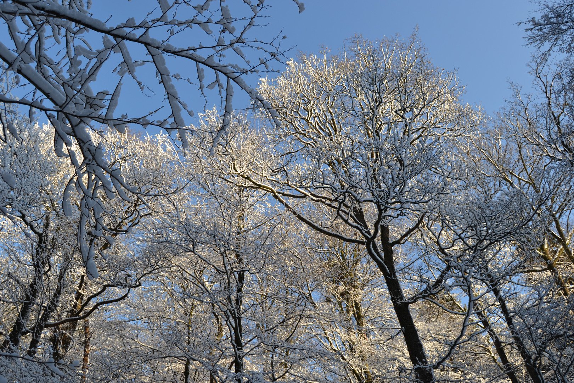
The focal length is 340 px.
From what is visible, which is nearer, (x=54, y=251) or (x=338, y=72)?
(x=54, y=251)

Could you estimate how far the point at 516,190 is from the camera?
5855 mm

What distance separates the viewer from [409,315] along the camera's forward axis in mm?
5957

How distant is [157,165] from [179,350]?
594 cm

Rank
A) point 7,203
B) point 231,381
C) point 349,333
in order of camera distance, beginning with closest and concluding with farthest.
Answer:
point 231,381
point 7,203
point 349,333

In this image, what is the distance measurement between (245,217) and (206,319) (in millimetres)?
2692

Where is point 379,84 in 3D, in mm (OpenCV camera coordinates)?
(1865, -2143, 6812)

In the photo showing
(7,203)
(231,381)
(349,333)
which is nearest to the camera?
(231,381)

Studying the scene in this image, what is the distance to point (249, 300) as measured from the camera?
8.32m

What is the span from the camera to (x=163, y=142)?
39.8 ft

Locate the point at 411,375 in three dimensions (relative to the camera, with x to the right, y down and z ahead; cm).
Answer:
(202, 300, 552)

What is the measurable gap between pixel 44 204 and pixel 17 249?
1.11 metres

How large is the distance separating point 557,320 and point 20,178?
1050cm

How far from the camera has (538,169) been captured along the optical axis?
284 inches

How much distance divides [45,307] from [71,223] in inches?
125

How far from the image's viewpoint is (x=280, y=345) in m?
5.65

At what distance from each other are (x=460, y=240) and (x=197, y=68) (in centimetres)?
698

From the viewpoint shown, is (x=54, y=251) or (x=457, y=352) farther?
(x=54, y=251)

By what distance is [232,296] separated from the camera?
6.22 metres

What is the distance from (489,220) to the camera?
5250 millimetres

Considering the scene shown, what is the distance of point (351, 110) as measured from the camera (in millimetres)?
7289

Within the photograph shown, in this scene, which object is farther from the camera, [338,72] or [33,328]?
[338,72]

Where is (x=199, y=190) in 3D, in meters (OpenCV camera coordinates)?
(-2.40, -0.01, 9.27)
